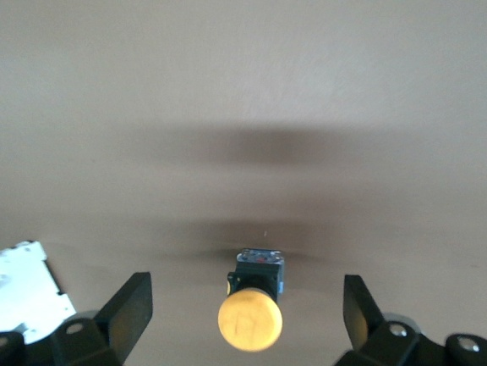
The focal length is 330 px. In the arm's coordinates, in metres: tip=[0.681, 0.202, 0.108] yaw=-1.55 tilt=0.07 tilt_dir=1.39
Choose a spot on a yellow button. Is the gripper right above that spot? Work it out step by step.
Yellow button: at (252, 310)
Spot straight below the gripper: (267, 224)
Error right in the picture: about -0.003 m
Error up in the picture: about -0.027 m
Picture right, in the arm's axes = (cos(yaw), sin(yaw)) = (cos(-1.55), sin(-1.55)) = (0.021, -1.000)
Picture up, in the arm's axes = (-sin(yaw), cos(yaw)) = (1.000, 0.021)
Move = error right * picture right + error up * picture up = -0.003 * (0.021, -1.000) + (-0.027) * (1.000, 0.021) = (-0.027, 0.002) m
Goal = tip + move = (0.681, 0.202) + (-0.027, 0.002) = (0.654, 0.204) m
Length of the move = sqrt((-0.027)^2 + 0.002^2) = 0.027 m
Lined up (within 0.02 m)? 0.027 >= 0.02, so no
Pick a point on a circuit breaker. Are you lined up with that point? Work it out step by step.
Circuit breaker: at (30, 291)
Spot straight below the gripper: (267, 224)
Error right in the picture: about -0.185 m
Error up in the picture: about -0.045 m
Picture right, in the arm's axes = (cos(yaw), sin(yaw)) = (cos(-1.55), sin(-1.55)) = (0.021, -1.000)
Picture up, in the arm's axes = (-sin(yaw), cos(yaw)) = (1.000, 0.021)
Move = error right * picture right + error up * picture up = -0.185 * (0.021, -1.000) + (-0.045) * (1.000, 0.021) = (-0.049, 0.184) m
Goal = tip + move = (0.681, 0.202) + (-0.049, 0.184) = (0.632, 0.386) m
Length of the move = sqrt((-0.049)^2 + 0.184^2) = 0.190 m
Lined up (within 0.02 m)? 0.190 >= 0.02, so no
